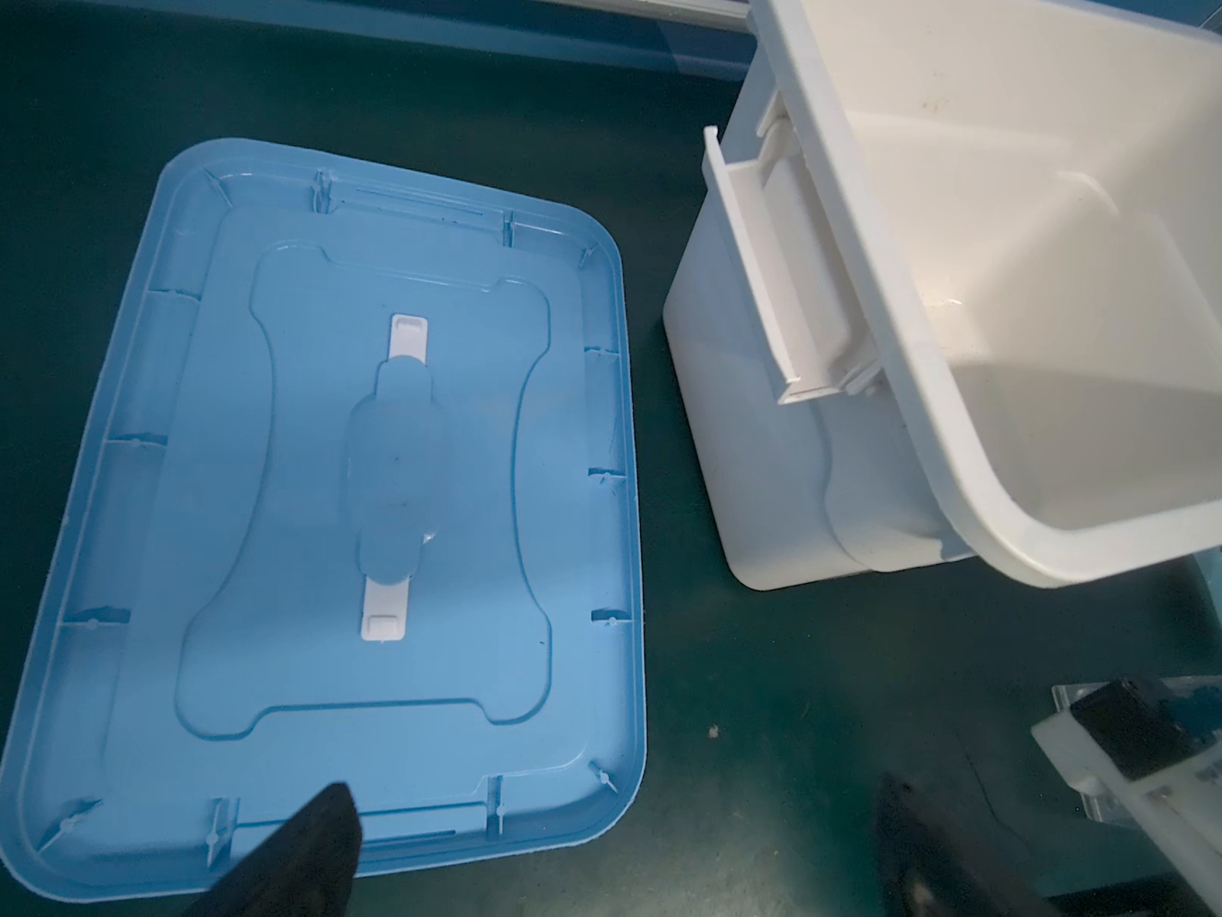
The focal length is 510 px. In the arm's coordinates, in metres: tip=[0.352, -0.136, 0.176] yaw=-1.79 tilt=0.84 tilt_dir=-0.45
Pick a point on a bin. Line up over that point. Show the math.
Bin: at (917, 358)
Going straight down, the gripper lands at: (516, 744)
Error right in the picture ≈ 0.086 m
Error up in the picture ≈ 0.098 m
Picture right, in the arm's axes = (cos(yaw), sin(yaw)) = (cos(-1.79), sin(-1.79)) = (-0.217, -0.976)
Picture up, in the arm's axes = (-sin(yaw), cos(yaw)) = (0.976, -0.217)
Move = error right × picture right + error up × picture up = 0.086 × (-0.217, -0.976) + 0.098 × (0.976, -0.217) = (0.077, -0.105) m
Goal = tip + move = (0.352, -0.136) + (0.077, -0.105) = (0.429, -0.241) m
Length of the move = √(0.077² + (-0.105)²) = 0.130 m
Lined up already (within 0.02 m)? 0.130 ≥ 0.02, so no
